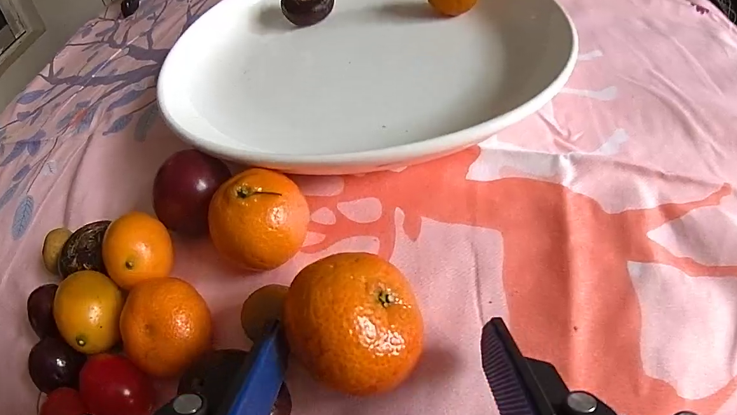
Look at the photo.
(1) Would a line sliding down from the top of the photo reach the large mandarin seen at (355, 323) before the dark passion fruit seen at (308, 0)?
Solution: no
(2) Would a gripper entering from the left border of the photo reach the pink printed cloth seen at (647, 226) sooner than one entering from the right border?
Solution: no
